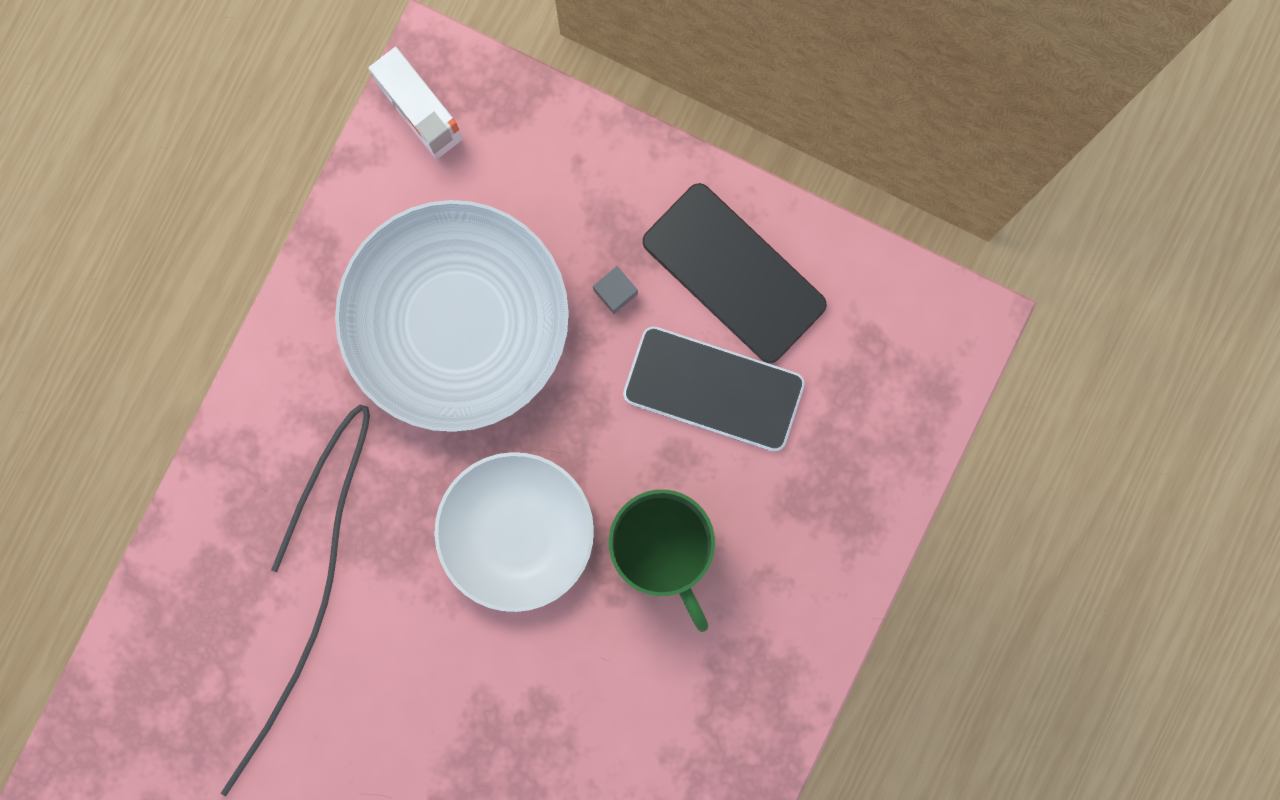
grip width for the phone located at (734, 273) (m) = 0.07
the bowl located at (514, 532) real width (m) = 0.13
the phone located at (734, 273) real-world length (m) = 0.15
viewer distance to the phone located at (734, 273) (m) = 1.67
